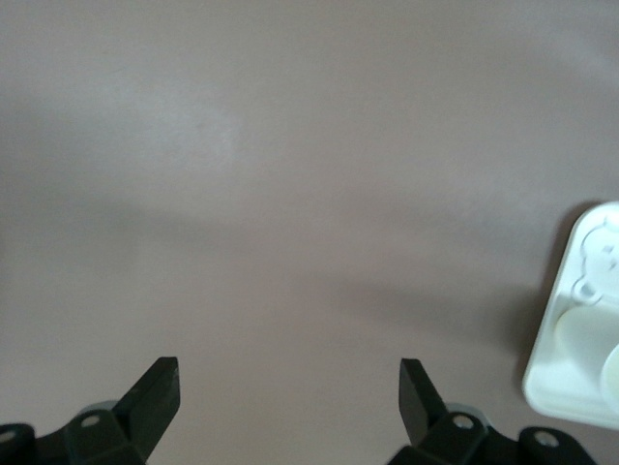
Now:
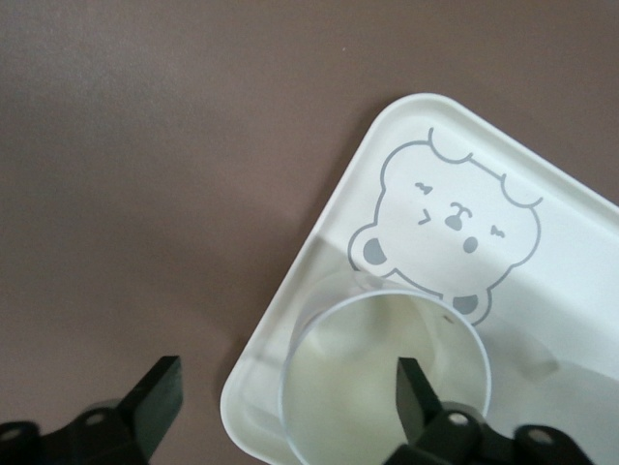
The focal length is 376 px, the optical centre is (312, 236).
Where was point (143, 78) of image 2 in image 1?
[440, 241]
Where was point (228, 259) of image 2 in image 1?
[504, 316]
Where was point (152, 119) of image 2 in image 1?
[449, 260]
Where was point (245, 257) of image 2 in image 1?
[513, 313]
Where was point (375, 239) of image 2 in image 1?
[585, 285]
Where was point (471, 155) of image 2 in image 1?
out of view
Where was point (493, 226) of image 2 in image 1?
out of view
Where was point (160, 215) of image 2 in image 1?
[464, 305]
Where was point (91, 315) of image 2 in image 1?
[440, 363]
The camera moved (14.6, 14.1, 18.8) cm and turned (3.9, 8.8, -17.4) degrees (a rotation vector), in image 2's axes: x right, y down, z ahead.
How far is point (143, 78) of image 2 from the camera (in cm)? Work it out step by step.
Match in image 1: (440, 241)
Lens distortion: small
Without the rotation = (440, 241) rotated by (-3.9, -8.8, 17.4) degrees = (369, 294)
Shift in x = 369 − 143 = 226 px
Pixels from centre = 369 − 312 = 57 px
Depth = (focal length × move right − pixels from centre × move ahead) / shift = (376 × 14.6 − 57 × 18.8) / 226 = (5489.6 − 1071.6) / 226 = 4418 / 226 = 19.5 cm
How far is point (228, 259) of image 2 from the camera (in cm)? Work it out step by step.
Match in image 1: (504, 316)
Lens distortion: small
Without the rotation = (504, 316) rotated by (-3.9, -8.8, 17.4) degrees = (406, 381)
Shift in x = 406 − 228 = 178 px
Pixels from centre = 406 − 312 = 94 px
Depth = (focal length × move right − pixels from centre × move ahead) / shift = (376 × 14.6 − 94 × 18.8) / 178 = (5489.6 − 1767.2) / 178 = 3722.4 / 178 = 20.9 cm
